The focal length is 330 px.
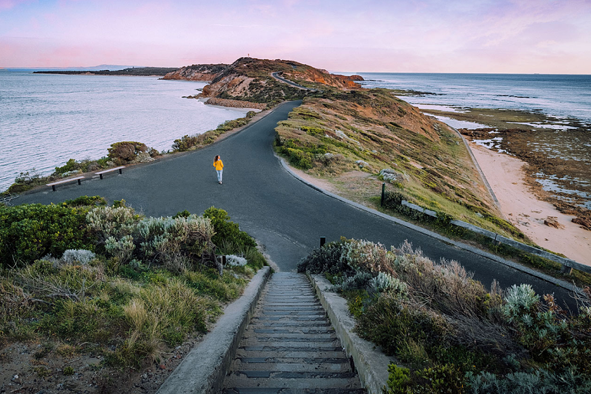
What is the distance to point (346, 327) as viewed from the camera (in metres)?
4.16

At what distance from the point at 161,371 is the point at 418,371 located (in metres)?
2.36

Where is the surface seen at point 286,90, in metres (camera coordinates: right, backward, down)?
(-1.70, -64.41, -21.06)

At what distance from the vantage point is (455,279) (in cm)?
430

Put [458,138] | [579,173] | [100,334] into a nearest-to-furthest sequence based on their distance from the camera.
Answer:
1. [100,334]
2. [579,173]
3. [458,138]

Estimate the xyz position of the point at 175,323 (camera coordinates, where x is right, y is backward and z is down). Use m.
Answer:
(-1.41, -3.91, 1.48)

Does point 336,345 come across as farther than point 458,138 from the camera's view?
No

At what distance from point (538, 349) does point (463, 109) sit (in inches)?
3193

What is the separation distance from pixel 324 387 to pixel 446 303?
69.6 inches

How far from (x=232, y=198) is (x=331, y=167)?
19.6 ft

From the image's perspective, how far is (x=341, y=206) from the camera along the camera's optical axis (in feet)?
40.0

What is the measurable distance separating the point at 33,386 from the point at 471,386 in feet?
11.3

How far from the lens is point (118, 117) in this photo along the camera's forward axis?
42646mm

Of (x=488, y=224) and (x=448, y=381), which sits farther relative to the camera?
(x=488, y=224)

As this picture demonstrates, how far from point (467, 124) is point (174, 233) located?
188ft

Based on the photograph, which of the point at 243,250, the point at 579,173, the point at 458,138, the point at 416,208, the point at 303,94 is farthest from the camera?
the point at 303,94

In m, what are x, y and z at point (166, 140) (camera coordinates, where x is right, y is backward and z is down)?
(-11.36, -28.94, -5.03)

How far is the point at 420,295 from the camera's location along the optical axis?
4.36 metres

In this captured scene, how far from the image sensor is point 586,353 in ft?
8.59

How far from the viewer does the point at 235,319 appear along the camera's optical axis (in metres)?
4.61

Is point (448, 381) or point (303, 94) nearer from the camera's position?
point (448, 381)

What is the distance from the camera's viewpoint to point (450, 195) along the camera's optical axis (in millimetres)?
17704

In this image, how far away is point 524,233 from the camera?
15.2 metres
